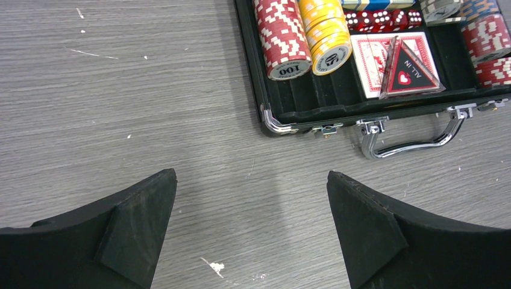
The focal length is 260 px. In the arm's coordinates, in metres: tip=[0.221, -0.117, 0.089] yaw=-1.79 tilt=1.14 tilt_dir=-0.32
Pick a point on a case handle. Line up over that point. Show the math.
Case handle: pixel (460, 111)
Where the gripper would land: (231, 189)
Gap right in the image ≈ 0.219 m
Gap up in the image ≈ 0.075 m
Image right, in the arm's axes = (cos(yaw), sin(yaw)) = (cos(-1.79), sin(-1.79)) = (-0.217, -0.976)
Image up, in the arm's axes = (-sin(yaw), cos(yaw)) = (0.976, -0.217)
Move = gap right * image right + gap up * image up = 0.219 * (-0.217, -0.976) + 0.075 * (0.976, -0.217) = (0.026, -0.230) m
Target = tip + move = (0.221, -0.117) + (0.026, -0.230) = (0.247, -0.347) m
Length of the move = sqrt(0.026^2 + (-0.230)^2) = 0.231 m
Lined up before moving (within 0.02 m)? 0.231 >= 0.02, so no
